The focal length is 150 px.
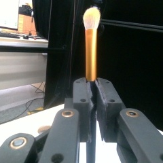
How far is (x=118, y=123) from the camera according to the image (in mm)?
73

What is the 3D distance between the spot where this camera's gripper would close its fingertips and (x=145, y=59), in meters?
1.034

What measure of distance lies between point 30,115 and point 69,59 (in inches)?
36.06

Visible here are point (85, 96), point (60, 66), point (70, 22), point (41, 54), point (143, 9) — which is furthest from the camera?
point (41, 54)

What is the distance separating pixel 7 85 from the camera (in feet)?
4.742

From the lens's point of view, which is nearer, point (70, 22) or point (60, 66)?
point (70, 22)

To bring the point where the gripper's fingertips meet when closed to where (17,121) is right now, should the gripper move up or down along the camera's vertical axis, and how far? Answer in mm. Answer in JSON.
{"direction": "down", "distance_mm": 99}

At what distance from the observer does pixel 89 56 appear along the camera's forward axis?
0.101 m

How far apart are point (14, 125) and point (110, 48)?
3.235 feet

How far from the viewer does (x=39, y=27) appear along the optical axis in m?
1.903

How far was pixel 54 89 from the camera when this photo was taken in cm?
137.4

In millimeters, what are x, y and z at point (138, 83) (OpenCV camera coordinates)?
(415, 17, 1076)

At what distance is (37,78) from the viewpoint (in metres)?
1.716

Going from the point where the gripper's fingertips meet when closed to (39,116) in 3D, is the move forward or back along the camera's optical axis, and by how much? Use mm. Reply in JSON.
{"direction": "forward", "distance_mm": 307}

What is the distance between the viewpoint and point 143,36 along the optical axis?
103.5 centimetres

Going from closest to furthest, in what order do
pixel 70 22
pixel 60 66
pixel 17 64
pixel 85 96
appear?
pixel 85 96
pixel 70 22
pixel 60 66
pixel 17 64

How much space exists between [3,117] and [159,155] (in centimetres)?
163.3

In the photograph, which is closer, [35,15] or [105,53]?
[105,53]

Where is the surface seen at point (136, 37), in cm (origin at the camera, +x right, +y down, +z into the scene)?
(39.5, -31.3, 105.9)

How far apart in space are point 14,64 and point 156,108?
1293mm

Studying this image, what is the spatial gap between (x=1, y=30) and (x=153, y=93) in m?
1.603

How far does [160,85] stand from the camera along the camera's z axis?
0.995m

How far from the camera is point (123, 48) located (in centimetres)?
112.2

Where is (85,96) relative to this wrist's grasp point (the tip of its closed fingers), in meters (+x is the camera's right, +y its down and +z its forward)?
(-0.005, 0.002, -0.029)

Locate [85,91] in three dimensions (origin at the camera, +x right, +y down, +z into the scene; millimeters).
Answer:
(2, 6, 89)

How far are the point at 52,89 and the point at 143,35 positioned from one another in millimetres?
864

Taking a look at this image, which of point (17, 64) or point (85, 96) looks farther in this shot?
point (17, 64)
